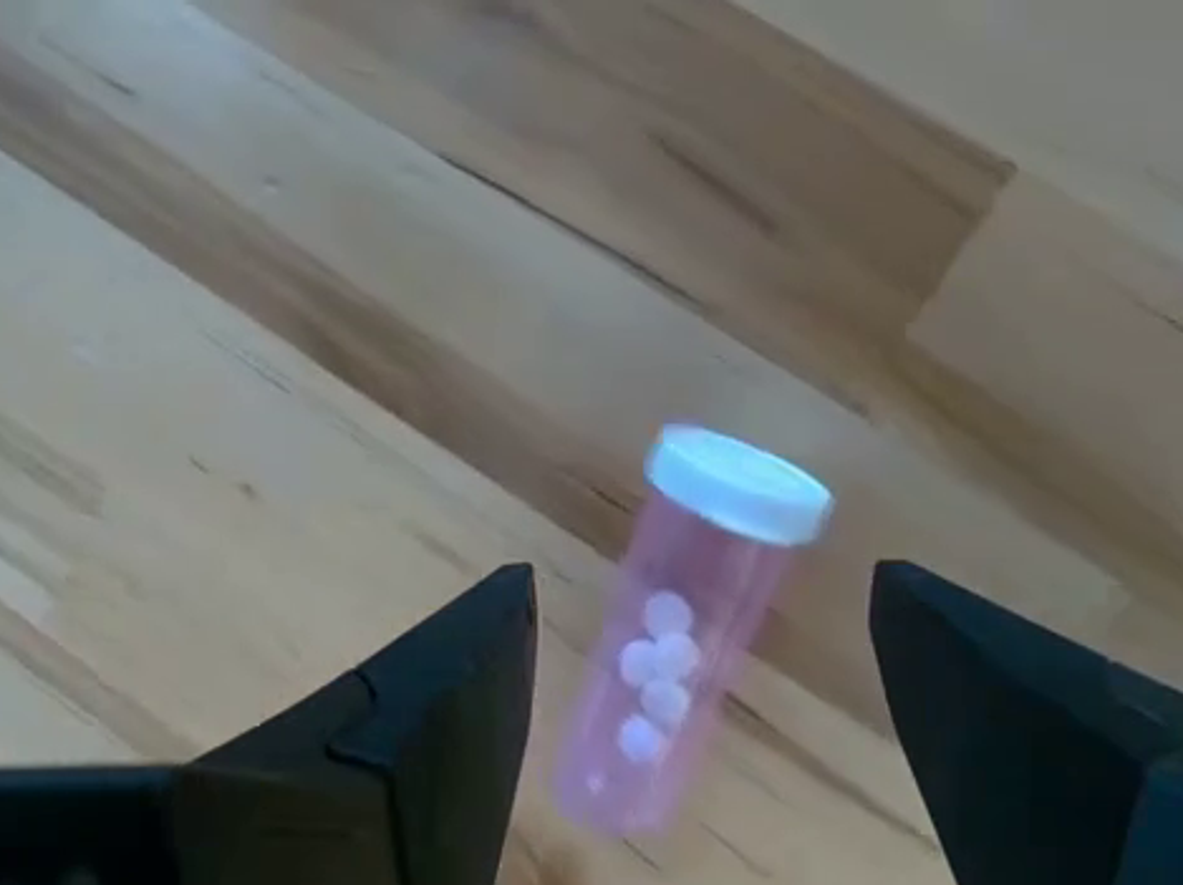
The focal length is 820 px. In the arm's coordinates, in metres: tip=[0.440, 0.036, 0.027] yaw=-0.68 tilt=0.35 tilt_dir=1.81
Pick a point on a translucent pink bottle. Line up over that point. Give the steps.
Translucent pink bottle: at (737, 505)
Where the gripper would land: (749, 544)
Gap right in the picture ~ -0.002 m
Gap up in the picture ~ 0.007 m
Picture right, in the arm's axes = (cos(yaw), sin(yaw)) = (cos(-0.68), sin(-0.68)) = (0.778, -0.629)
Picture up, in the arm's axes = (-sin(yaw), cos(yaw)) = (0.629, 0.778)
Move = gap right * picture right + gap up * picture up = -0.002 * (0.778, -0.629) + 0.007 * (0.629, 0.778) = (0.003, 0.007) m
New position = tip + move = (0.440, 0.036) + (0.003, 0.007) = (0.443, 0.043) m
Distance to move = sqrt(0.003**2 + 0.007**2) = 0.008 m
Lined up before moving (within 0.02 m)? 0.008 < 0.02, so yes
